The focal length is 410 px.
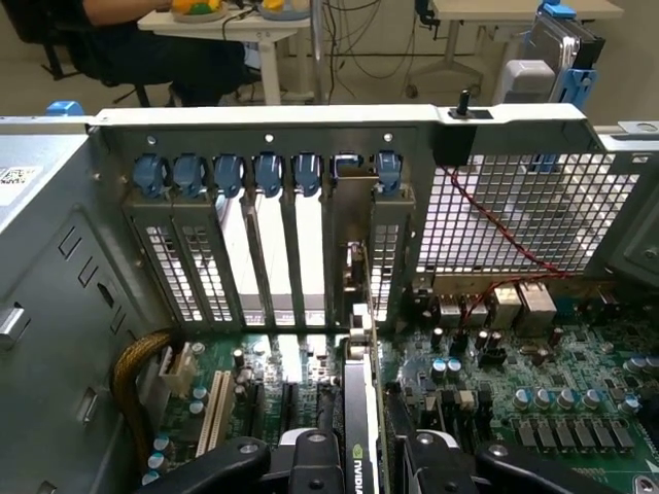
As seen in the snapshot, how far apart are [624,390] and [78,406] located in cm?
29.8

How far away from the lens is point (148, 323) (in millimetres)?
239

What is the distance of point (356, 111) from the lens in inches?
7.29

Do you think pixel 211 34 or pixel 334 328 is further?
pixel 211 34

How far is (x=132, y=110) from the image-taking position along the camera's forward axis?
19.0 centimetres

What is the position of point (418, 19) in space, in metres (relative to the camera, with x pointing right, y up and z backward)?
(0.636, 1.653, -2.849)

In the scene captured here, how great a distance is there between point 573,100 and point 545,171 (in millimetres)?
177

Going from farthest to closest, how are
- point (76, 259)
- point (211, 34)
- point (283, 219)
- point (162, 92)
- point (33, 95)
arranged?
point (33, 95) → point (162, 92) → point (211, 34) → point (283, 219) → point (76, 259)

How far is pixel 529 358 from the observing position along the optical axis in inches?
10.27

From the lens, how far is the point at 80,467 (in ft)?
0.573

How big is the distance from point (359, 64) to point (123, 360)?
3.278 m

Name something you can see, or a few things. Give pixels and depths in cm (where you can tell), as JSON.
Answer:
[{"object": "gpu", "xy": [357, 411]}, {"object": "person", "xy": [155, 53], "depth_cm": 170.1}]

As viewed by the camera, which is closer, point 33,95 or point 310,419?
point 310,419

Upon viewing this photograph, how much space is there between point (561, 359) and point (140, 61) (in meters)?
1.977

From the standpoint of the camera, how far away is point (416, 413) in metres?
0.236

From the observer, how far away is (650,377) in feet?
0.819

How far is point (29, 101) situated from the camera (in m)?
2.632

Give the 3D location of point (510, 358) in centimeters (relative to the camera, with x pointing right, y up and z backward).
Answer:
(11.7, -6.9, -26.0)
